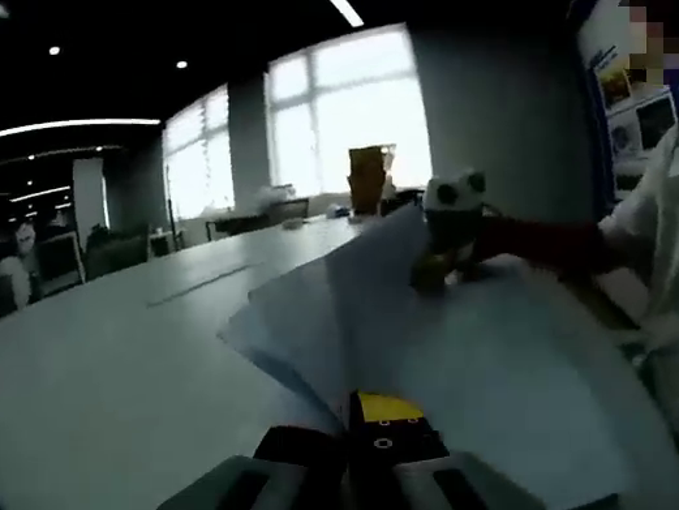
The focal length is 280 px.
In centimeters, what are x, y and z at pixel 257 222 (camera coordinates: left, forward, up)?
(83.7, 270.8, 33.5)

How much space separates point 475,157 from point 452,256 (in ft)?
7.341

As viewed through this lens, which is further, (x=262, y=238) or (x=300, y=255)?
(x=262, y=238)

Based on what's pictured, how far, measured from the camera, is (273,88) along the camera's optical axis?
109.91 inches

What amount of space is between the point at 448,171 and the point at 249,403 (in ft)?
8.200

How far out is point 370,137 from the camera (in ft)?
8.178

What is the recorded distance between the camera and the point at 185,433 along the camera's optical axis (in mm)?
121

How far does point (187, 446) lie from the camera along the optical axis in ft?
0.362

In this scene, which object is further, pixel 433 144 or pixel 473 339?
pixel 433 144

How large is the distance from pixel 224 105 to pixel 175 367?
12.798 ft

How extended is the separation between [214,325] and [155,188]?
513.1 cm

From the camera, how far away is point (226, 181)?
10.954 ft

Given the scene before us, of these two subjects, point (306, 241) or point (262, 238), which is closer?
point (306, 241)

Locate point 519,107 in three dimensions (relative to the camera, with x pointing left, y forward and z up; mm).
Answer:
(-1602, 1811, 1343)

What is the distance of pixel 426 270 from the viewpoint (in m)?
0.330

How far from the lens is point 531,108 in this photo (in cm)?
175.8

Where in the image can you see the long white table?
(99, 381)

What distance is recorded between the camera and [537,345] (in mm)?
169
